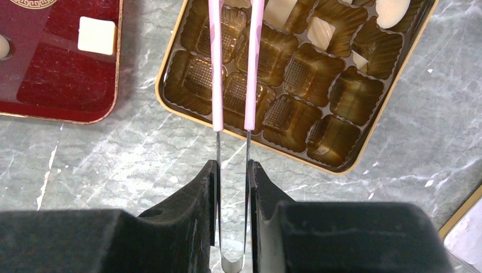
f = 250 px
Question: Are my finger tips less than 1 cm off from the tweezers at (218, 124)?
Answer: no

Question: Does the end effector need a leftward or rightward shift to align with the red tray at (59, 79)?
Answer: left

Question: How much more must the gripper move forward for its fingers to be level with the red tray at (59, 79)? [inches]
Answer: 4.0 in

